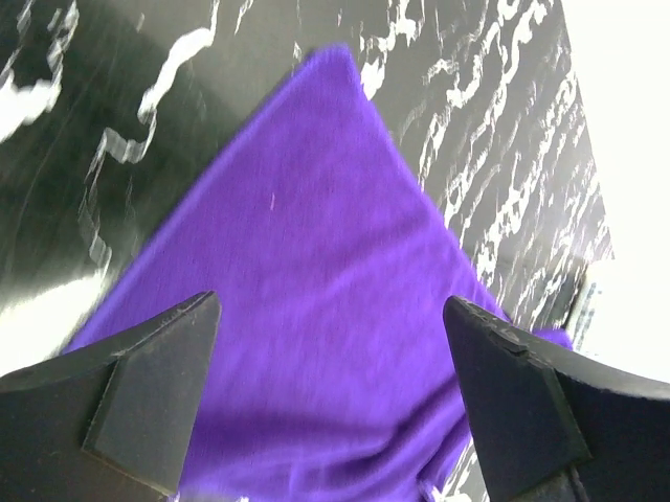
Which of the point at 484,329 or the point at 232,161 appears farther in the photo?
the point at 232,161

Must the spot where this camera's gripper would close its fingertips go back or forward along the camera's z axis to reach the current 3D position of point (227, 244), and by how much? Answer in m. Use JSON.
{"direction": "forward", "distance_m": 0.073}

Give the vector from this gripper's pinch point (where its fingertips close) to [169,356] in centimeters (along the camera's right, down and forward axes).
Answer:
(-4.2, 0.7, -4.3)

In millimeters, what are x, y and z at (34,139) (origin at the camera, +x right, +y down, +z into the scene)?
(-116, -44, 155)

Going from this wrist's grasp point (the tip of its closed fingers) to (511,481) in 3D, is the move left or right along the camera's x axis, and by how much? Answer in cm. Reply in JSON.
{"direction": "right", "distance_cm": 4.2}

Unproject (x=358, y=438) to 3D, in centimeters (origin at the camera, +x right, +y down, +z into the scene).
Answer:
(1.9, 15.8, 34.9)

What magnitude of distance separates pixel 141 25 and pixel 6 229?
0.099m

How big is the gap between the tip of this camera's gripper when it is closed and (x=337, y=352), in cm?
16.4

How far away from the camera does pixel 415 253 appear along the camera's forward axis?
1.127 feet

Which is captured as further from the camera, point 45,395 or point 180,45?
point 180,45

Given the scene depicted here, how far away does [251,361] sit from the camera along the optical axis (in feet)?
0.826

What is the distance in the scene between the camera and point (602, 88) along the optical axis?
1.638 feet

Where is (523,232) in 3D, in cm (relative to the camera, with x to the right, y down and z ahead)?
(22.8, -2.7, 49.4)

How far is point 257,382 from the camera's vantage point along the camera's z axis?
258 millimetres

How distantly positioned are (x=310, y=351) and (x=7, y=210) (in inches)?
7.44

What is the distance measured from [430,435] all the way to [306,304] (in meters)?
0.261

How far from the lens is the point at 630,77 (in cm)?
46.7

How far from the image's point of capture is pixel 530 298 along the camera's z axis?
1.830 feet

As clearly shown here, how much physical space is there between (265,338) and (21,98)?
0.553 feet

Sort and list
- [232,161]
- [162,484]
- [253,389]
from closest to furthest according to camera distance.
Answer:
[162,484] < [232,161] < [253,389]

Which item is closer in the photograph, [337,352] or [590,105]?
[337,352]

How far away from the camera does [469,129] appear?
360mm

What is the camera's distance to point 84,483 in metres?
0.075

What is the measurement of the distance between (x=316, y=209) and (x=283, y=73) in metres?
0.081

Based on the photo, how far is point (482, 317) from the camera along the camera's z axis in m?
0.118

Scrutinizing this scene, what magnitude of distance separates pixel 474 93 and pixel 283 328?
0.260 meters

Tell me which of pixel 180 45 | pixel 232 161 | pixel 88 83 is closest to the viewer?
pixel 88 83
